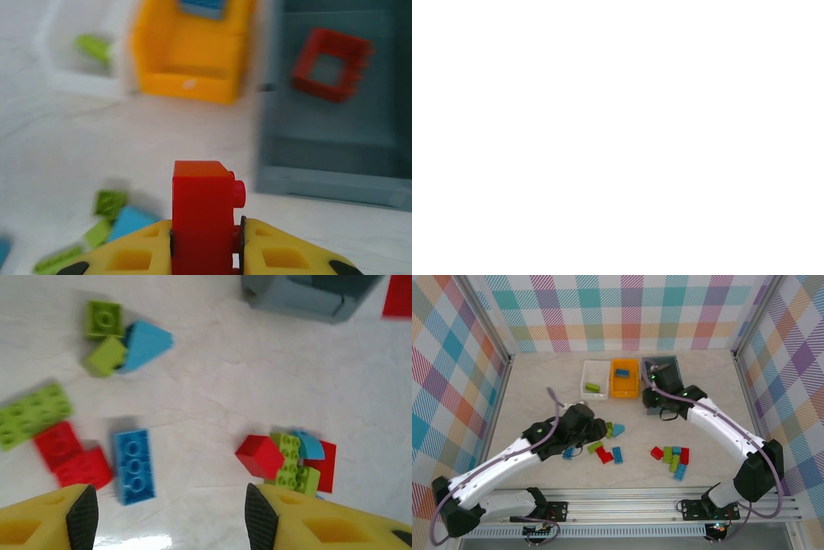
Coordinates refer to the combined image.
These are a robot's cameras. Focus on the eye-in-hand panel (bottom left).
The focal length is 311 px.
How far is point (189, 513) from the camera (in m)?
0.323
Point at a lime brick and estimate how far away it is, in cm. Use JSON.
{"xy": [29, 415], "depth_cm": 25.2}
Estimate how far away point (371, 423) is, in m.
0.488
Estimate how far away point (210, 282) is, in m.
0.362
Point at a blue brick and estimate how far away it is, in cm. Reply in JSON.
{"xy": [134, 465], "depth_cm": 28.1}
